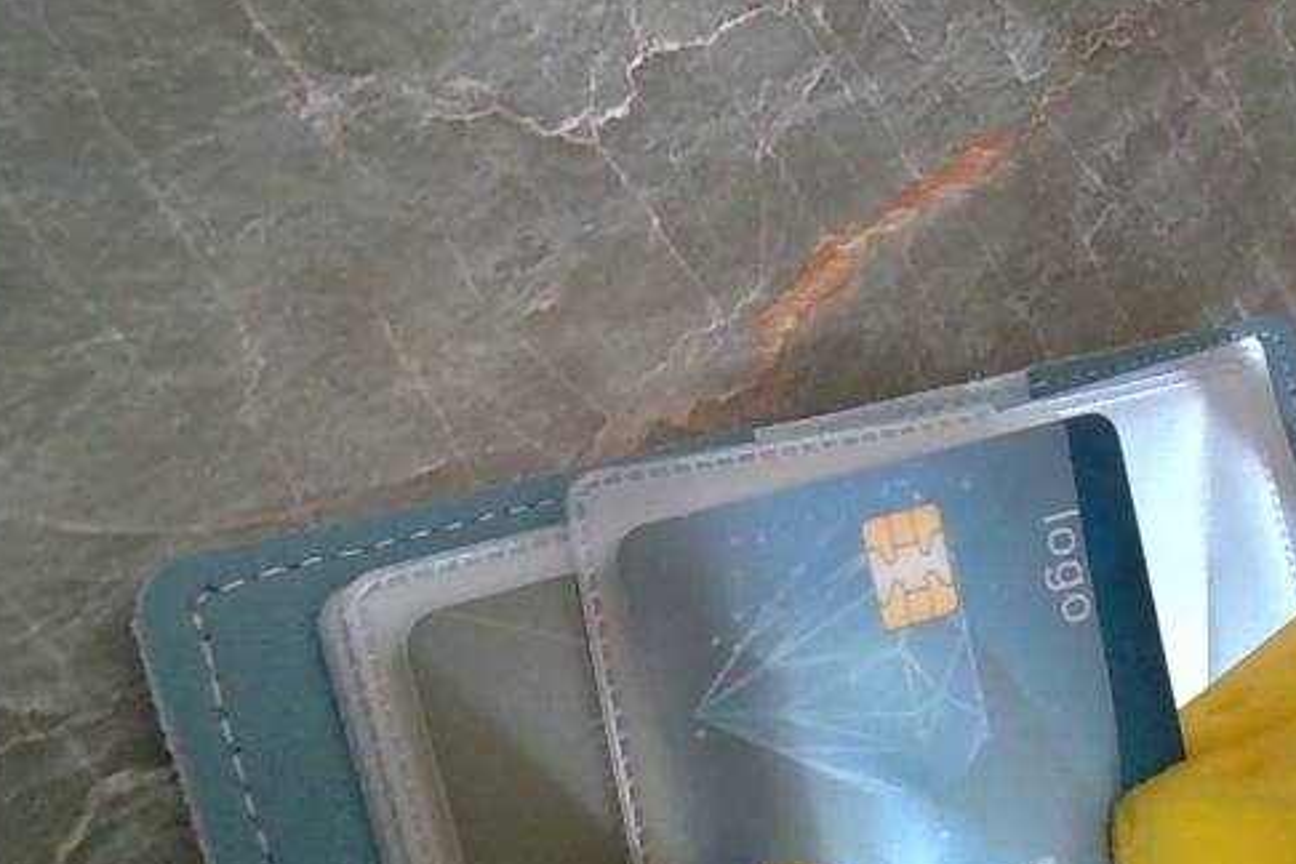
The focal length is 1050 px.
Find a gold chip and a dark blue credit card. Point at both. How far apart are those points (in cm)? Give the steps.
Gold chip: pixel (913, 569), depth ≈ 10.2 cm
Dark blue credit card: pixel (881, 676), depth ≈ 10.0 cm
Gap in the image plane ≈ 1.1 cm
Depth gap = 10.2 - 10.0 = 0.2 cm
Straight-line distance = √(gap in the image plane² + depth gap²) = √(1.1² + 0.2²) = 1.1 cm
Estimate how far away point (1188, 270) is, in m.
0.162
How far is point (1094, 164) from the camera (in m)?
0.154
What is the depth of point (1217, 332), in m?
0.154
